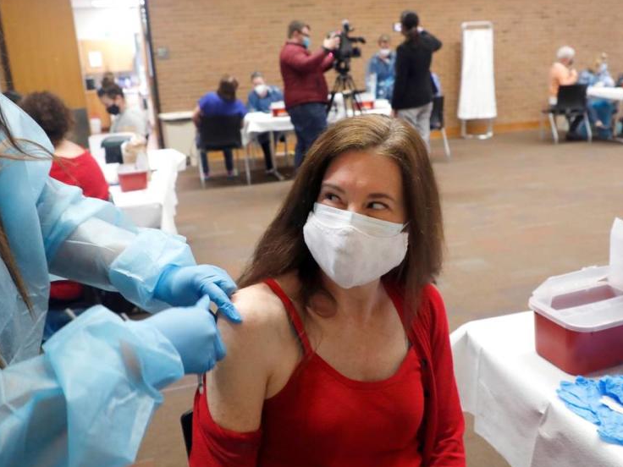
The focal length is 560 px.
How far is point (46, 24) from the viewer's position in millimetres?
7365

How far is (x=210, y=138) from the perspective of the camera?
598cm

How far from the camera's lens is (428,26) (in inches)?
326

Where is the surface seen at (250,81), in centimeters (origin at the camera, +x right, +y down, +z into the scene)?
(-85, -211, 772)

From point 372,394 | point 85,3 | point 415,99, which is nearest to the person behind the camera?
point 372,394

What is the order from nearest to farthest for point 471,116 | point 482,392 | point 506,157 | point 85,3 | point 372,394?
point 372,394, point 482,392, point 506,157, point 471,116, point 85,3

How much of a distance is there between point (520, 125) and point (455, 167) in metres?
3.34

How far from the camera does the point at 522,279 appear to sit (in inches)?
128

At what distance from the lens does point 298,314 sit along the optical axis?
104 centimetres

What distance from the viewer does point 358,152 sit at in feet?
3.47

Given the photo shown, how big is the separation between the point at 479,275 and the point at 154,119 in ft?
19.2

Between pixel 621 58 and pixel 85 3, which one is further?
pixel 85 3

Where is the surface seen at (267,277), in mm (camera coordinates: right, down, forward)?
(-89, 87, 1110)

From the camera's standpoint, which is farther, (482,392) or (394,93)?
(394,93)

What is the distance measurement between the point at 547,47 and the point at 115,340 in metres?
9.73

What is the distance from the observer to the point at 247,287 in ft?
3.53

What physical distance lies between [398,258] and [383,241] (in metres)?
0.06

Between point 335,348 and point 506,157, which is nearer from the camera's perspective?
point 335,348

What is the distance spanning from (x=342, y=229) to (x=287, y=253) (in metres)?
0.15

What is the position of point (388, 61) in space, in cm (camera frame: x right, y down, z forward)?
(105, -237, 769)

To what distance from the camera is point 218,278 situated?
36.2 inches

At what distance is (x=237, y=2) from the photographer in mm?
7466

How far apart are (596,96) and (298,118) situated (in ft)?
15.2
